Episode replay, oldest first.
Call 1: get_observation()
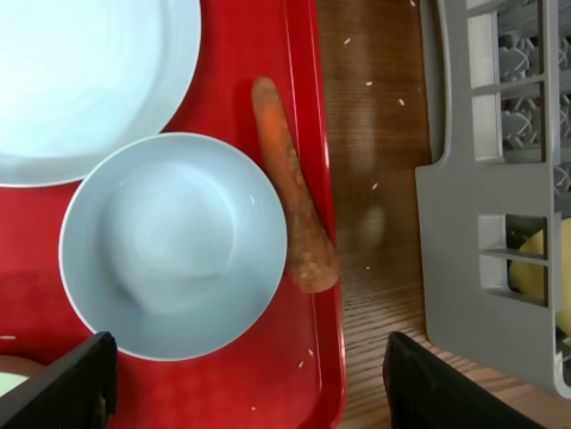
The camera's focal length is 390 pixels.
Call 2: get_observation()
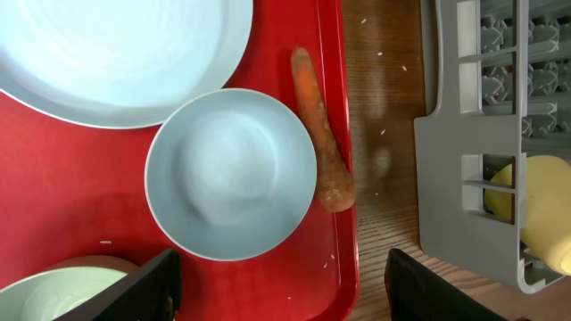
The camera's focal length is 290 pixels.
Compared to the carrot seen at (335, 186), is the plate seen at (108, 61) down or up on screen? up
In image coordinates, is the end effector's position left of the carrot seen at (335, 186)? yes
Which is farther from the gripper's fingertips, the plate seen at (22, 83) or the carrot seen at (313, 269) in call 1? plate
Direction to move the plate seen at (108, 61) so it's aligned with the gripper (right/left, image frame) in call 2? right
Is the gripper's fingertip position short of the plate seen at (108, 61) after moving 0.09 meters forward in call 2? yes
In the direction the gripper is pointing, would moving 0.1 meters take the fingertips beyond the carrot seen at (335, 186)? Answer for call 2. no
